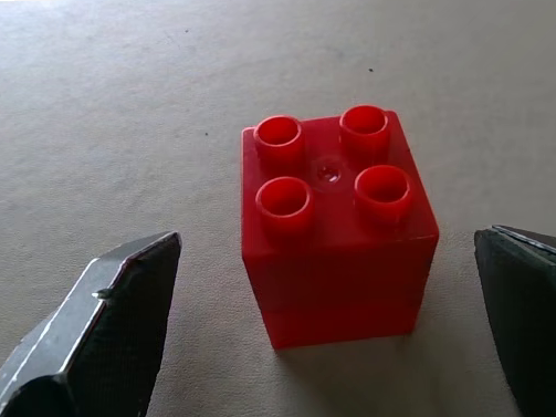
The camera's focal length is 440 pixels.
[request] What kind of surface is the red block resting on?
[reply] It is resting on a plain, greyish surface with a fine texture.
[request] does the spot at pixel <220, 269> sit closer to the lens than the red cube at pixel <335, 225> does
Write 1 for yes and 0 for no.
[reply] 0
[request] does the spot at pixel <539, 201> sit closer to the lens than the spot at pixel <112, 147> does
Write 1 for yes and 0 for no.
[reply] 1
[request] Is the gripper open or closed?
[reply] Open
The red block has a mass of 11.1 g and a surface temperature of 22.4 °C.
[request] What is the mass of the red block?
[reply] The red block has a mass of 11.1 g.
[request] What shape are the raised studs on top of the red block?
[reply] Round, hollow cylinders
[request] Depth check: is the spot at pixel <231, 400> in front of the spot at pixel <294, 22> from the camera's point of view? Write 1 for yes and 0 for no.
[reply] 1
